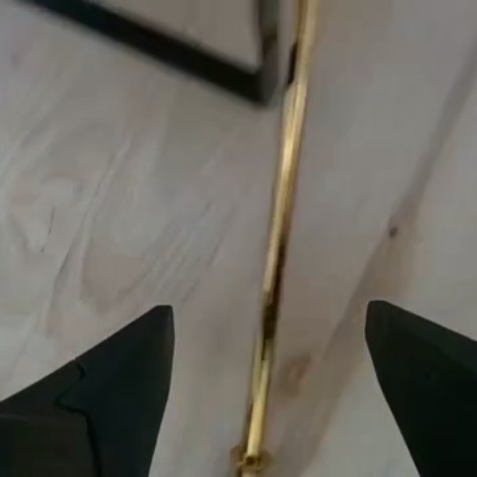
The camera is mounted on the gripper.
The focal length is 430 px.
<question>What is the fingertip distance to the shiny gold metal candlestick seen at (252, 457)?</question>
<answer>6.0 centimetres</answer>
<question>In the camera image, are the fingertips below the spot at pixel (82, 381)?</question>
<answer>no</answer>
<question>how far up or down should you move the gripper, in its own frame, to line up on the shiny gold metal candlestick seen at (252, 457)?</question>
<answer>5.9 centimetres down</answer>
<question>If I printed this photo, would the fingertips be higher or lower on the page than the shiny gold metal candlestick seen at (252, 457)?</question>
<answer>higher</answer>
